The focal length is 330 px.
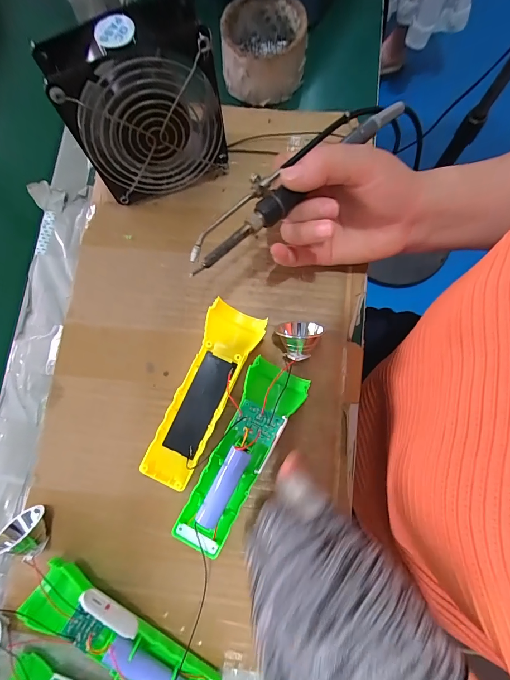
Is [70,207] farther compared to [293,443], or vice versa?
[70,207]

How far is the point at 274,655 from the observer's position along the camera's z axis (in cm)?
14.9

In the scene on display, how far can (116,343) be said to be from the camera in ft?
1.034

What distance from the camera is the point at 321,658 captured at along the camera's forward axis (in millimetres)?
141

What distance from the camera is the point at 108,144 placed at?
29.3 cm

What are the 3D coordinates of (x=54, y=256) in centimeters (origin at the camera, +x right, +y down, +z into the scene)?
(-20.9, -8.4, 35.2)

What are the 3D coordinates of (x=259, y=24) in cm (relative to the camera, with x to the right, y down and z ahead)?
(0.4, -34.1, 40.5)

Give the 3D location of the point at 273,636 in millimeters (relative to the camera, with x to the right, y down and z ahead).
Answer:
(9, 149, 149)

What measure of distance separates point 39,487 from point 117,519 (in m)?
0.077

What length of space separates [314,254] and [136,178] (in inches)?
7.20

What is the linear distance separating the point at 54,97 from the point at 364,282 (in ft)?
0.922

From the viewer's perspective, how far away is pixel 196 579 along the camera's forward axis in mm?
255

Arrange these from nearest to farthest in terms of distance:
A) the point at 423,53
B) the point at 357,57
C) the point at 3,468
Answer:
1. the point at 3,468
2. the point at 357,57
3. the point at 423,53

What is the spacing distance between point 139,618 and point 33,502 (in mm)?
134

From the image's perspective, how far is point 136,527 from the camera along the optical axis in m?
0.265

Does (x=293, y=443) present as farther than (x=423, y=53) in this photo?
No

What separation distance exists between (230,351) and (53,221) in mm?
244

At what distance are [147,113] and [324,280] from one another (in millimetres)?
199

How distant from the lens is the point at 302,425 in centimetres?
28.7

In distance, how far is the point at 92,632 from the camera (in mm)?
223

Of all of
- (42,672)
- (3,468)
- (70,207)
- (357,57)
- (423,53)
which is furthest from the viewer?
(423,53)

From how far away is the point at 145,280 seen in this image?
1.089ft
